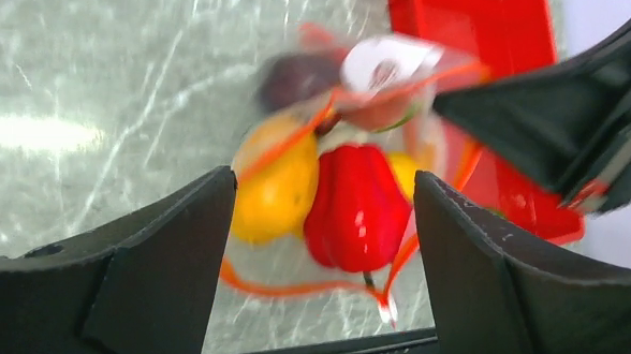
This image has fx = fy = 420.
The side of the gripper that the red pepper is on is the right.
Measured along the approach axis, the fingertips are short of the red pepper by 3 centimetres.
